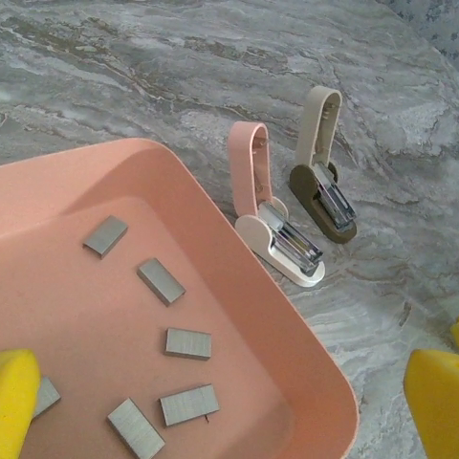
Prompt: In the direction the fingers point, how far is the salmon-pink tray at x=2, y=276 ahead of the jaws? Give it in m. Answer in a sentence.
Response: For the fingertips to be even with the salmon-pink tray, the arm must advance 0.085 m.

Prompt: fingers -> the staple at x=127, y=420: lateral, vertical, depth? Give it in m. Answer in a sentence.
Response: For the jaws to reach the staple at x=127, y=420, they need to travel 0.040 m left, 0.072 m down and 0.041 m forward.

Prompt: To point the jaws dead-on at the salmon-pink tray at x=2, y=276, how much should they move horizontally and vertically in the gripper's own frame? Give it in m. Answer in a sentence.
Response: To center the salmon-pink tray at x=2, y=276 on the tool axis, the gripper moves 0.107 m left and 0.028 m down.

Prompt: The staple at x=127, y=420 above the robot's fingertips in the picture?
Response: No.

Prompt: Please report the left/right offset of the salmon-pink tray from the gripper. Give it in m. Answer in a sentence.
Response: Seen from the wrist camera, the salmon-pink tray is offset from the fingertips by 0.107 m left.

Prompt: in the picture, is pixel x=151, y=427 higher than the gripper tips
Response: No.

